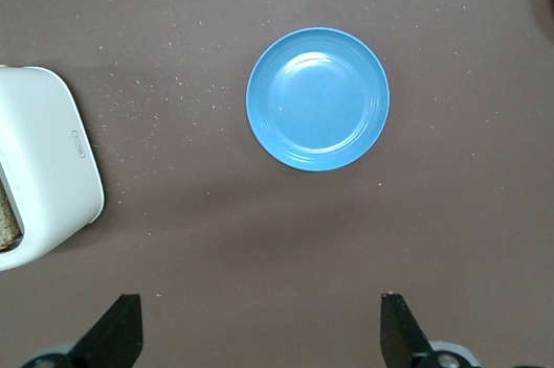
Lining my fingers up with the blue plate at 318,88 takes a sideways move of 5.2 cm right.
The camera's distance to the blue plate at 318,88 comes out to 57.2 cm.
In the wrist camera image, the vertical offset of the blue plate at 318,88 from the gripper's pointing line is 11.2 cm up.
